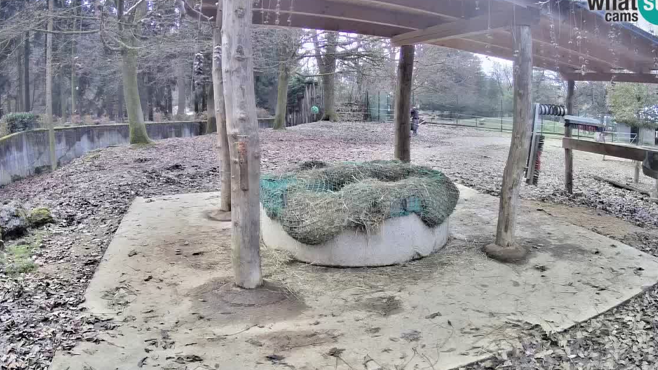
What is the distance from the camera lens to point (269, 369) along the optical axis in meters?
3.59

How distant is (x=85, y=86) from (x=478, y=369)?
33246 mm

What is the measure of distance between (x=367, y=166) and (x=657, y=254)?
3887 millimetres

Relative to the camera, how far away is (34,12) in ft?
38.5

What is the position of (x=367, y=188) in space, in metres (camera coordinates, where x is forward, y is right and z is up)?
(5.95, 0.43, -0.04)

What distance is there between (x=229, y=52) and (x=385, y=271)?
279cm

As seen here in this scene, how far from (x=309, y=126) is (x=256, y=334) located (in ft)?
58.0

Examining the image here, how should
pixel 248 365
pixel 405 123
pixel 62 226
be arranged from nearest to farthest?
pixel 248 365 → pixel 62 226 → pixel 405 123

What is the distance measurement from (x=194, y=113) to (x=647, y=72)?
897 inches

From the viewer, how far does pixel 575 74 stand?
402 inches

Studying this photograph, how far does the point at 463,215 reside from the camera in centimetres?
829

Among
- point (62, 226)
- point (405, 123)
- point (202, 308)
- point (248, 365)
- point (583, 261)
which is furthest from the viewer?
point (405, 123)

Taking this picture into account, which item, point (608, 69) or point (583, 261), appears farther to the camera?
point (608, 69)

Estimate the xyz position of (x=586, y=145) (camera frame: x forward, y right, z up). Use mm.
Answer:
(9776, 4735, 727)

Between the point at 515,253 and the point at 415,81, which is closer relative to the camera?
the point at 515,253

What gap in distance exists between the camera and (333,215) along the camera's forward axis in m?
5.64

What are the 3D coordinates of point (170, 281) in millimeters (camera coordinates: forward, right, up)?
(5290, -1606, -978)

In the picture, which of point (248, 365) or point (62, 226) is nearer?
point (248, 365)

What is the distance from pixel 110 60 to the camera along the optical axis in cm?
2129

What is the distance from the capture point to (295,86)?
1035 inches

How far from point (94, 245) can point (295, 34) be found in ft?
40.2

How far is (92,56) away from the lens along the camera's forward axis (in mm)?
23895

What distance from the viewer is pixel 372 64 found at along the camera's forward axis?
753 inches
